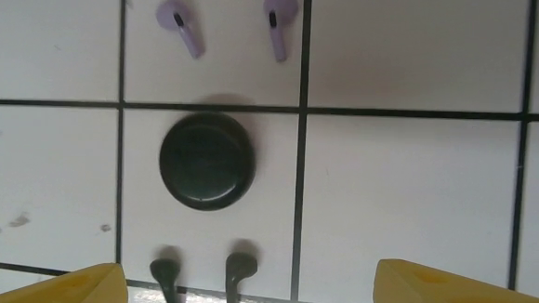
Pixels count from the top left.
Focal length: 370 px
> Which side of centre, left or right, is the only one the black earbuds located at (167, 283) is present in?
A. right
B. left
B.
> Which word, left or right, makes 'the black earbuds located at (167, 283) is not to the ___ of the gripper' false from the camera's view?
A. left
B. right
A.
